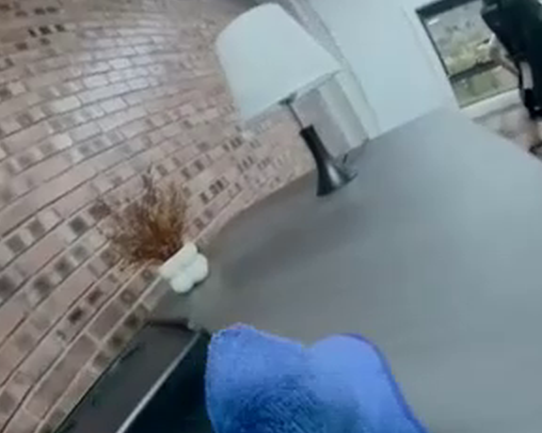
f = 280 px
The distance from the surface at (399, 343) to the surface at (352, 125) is 132.9 inches.
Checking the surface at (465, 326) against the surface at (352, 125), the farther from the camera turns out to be the surface at (352, 125).
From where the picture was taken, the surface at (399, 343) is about 6.8 inches away.
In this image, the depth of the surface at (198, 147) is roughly 50.7 inches.
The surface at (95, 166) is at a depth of 33.6 inches.
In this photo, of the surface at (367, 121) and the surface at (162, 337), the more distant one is the surface at (367, 121).
